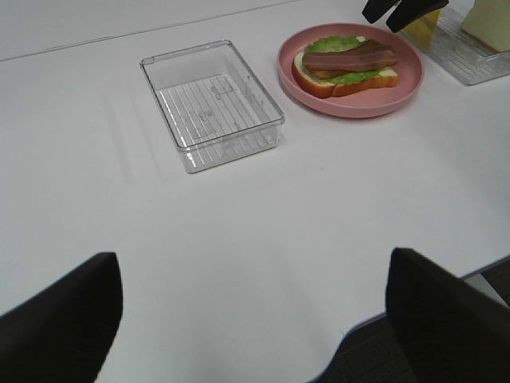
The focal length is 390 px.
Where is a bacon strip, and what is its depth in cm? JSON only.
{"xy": [372, 55], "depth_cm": 56.9}
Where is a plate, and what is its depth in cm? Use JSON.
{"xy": [370, 103], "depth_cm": 55.0}
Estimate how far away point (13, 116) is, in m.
0.536
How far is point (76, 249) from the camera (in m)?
0.403
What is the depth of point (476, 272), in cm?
39.3
